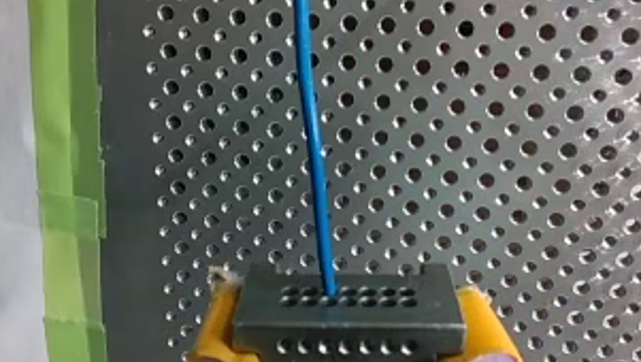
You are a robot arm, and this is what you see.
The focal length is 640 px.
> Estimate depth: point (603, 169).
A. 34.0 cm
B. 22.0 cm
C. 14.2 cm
A
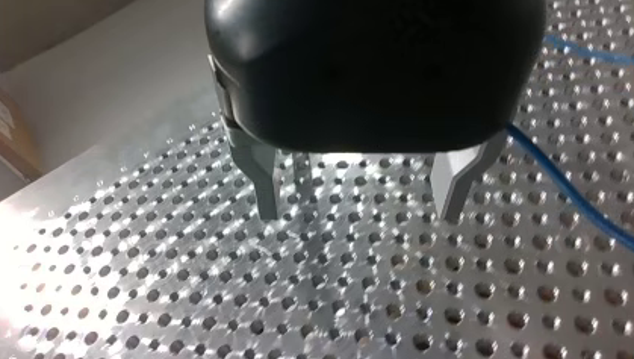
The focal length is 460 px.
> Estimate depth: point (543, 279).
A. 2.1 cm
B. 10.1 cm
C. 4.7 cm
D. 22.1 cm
D
